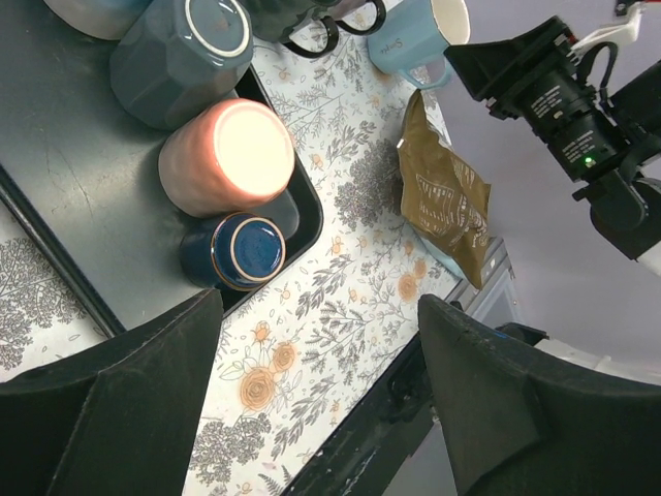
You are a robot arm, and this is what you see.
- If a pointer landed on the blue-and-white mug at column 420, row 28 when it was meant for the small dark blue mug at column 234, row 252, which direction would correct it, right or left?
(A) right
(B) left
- B
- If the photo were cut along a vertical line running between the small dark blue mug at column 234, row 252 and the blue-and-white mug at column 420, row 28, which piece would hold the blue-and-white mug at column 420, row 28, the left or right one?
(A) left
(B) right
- B
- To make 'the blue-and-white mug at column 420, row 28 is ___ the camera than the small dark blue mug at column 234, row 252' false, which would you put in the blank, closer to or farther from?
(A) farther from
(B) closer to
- B
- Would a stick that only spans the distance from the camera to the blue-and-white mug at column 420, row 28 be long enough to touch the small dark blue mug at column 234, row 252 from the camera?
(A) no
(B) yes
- B
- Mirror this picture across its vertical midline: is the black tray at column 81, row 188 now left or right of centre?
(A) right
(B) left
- A
